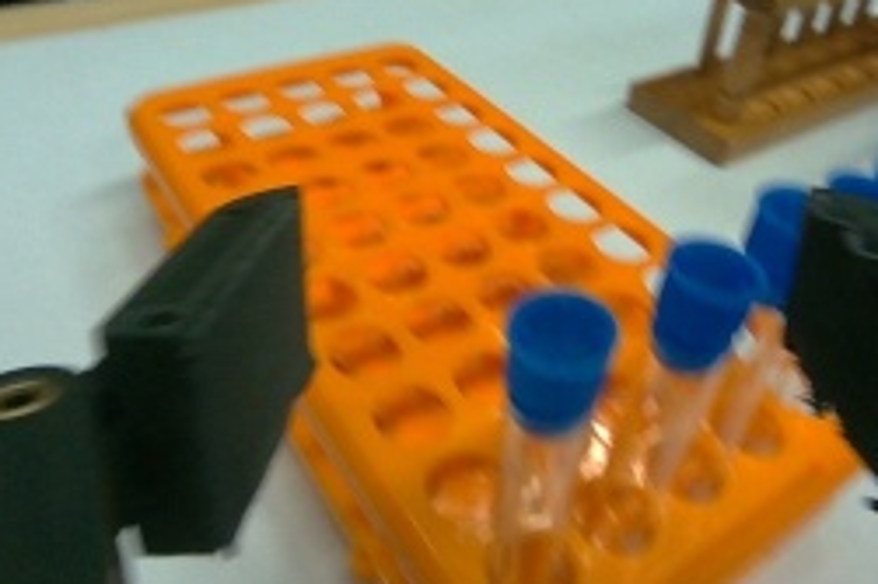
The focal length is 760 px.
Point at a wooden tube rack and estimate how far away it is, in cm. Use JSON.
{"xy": [816, 57], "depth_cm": 45.2}
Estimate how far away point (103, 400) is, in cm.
6.7
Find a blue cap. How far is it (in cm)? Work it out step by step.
Pixel: (564, 326)
Opposite edges: (563, 292), (563, 428)
Size in pixels = 428 - 292 = 136 px
True size ≈ 1.9 cm
Distance from the camera = focal length · true size / size in pixels = 760 · 1.9 / 136 = 10.6 cm
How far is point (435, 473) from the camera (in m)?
0.168
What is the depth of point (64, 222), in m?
0.294
